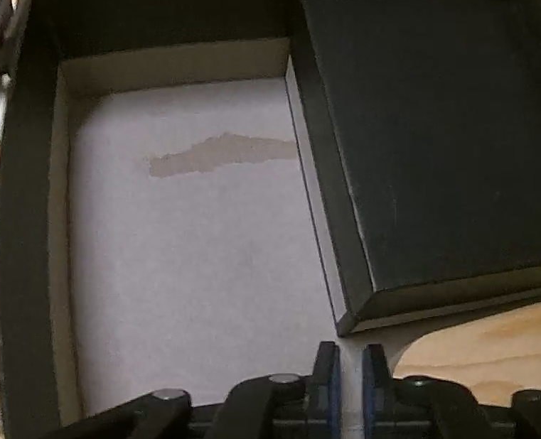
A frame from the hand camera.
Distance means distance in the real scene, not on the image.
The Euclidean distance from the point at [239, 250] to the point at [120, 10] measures 10.0 cm.
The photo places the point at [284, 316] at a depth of 18.7 cm.
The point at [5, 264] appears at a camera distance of 12.2 cm.
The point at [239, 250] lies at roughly 19.6 cm from the camera.
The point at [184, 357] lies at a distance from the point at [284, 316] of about 3.9 cm.
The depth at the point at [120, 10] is 17.9 cm.
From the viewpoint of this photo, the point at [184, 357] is 17.7 cm away.
